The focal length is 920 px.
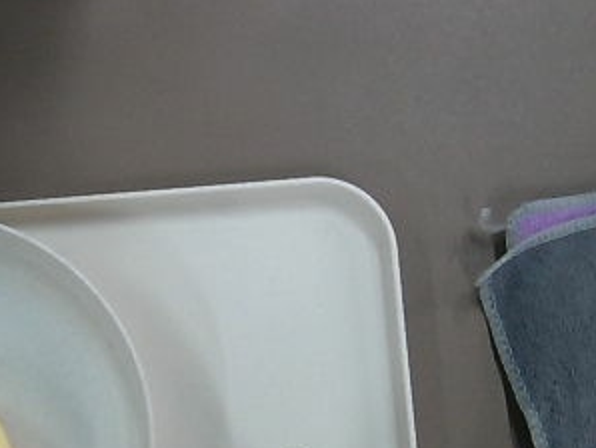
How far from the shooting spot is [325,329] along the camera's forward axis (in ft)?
1.35

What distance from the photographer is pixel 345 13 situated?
0.44 metres

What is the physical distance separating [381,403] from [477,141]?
0.416ft

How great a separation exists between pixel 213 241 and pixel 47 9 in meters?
0.14

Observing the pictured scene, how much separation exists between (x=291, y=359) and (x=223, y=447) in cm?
4.9

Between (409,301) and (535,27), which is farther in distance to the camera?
(535,27)

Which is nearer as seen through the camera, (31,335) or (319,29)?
(31,335)

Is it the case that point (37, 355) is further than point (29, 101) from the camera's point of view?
No

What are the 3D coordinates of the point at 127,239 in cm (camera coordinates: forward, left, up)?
(41.3, 7.7, -0.7)

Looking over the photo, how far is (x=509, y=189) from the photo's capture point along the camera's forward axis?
0.43 m

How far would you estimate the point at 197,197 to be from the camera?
416 mm

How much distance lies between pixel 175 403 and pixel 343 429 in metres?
0.07

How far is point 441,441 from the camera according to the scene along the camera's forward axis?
1.330 ft

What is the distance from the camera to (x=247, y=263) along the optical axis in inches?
16.30

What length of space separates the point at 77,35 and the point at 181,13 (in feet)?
0.16

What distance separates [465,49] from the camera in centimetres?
44.2

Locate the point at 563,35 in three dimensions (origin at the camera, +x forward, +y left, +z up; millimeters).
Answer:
(446, -120, 86)

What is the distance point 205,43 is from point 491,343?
18.9cm

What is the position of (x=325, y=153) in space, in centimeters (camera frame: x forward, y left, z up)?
(42.8, -1.2, 3.2)

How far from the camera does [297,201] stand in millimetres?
420

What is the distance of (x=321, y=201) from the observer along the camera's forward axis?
0.42 m
